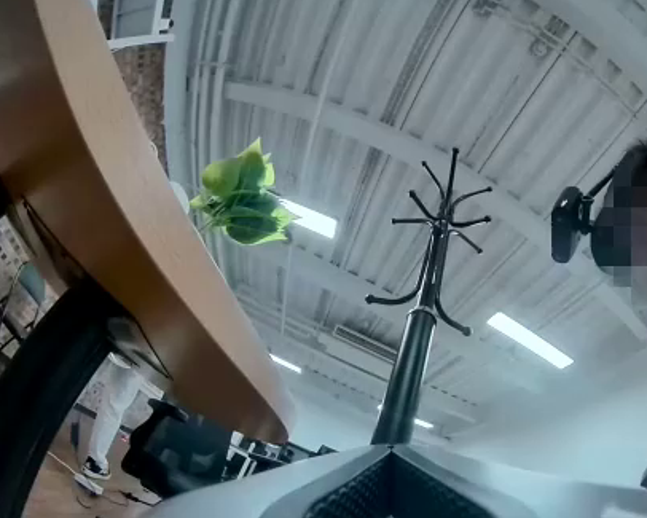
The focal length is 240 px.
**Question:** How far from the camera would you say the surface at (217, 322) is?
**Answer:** 13 cm

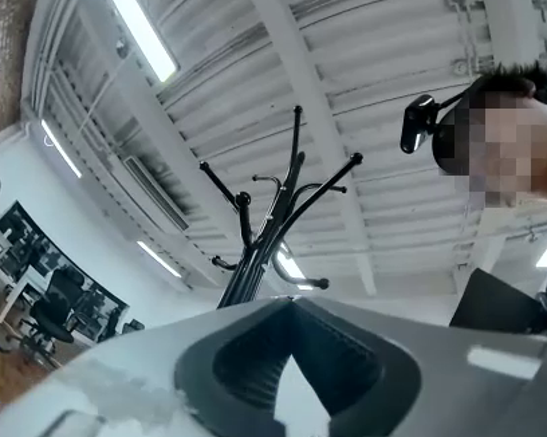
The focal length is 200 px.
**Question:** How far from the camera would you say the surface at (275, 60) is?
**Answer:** 138 cm

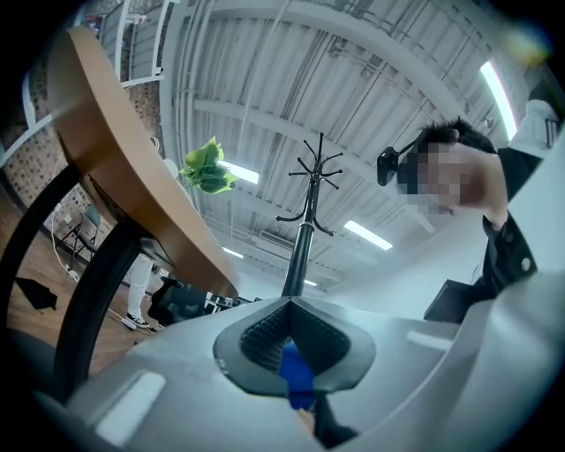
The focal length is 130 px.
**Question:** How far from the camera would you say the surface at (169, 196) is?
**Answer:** 9 cm

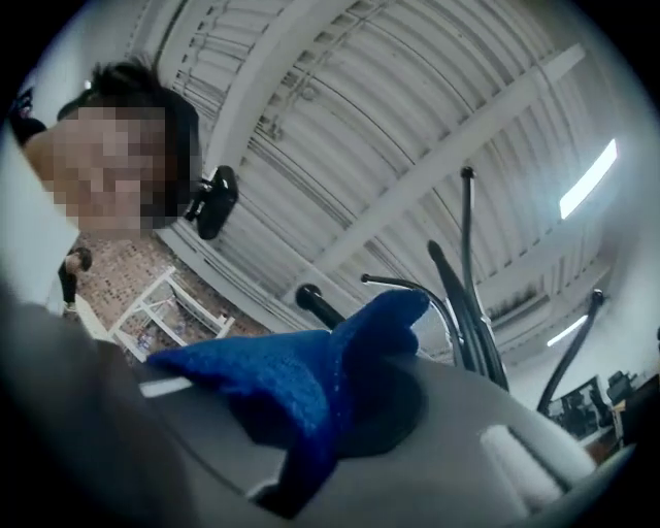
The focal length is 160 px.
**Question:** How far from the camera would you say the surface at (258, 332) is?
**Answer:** 223 cm

